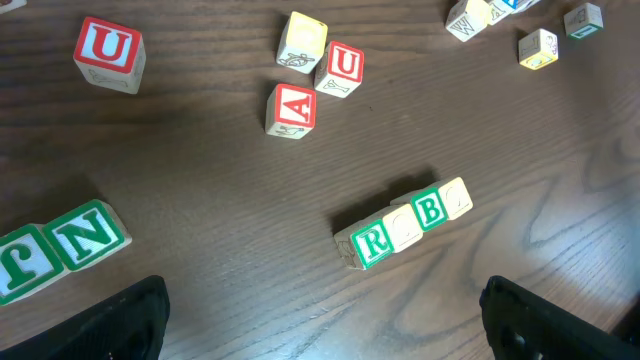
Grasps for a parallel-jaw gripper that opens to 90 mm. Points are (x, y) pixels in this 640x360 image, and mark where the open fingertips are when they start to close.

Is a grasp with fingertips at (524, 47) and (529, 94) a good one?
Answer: No

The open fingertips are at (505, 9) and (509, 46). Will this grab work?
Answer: No

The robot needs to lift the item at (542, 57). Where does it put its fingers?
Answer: [[523, 29], [531, 76]]

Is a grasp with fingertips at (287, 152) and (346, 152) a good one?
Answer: No

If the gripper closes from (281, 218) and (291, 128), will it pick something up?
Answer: No

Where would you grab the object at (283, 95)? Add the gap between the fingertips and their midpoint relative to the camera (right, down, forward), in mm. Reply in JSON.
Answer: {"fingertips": [[265, 159], [302, 77]], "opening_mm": 77, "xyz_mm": [-29, -50, 254]}

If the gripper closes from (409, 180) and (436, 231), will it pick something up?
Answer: Yes

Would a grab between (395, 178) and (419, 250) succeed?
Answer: Yes

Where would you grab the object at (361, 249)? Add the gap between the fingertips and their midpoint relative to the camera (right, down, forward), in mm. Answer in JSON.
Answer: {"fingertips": [[386, 189], [411, 248]], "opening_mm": 55, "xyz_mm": [66, 33, 280]}

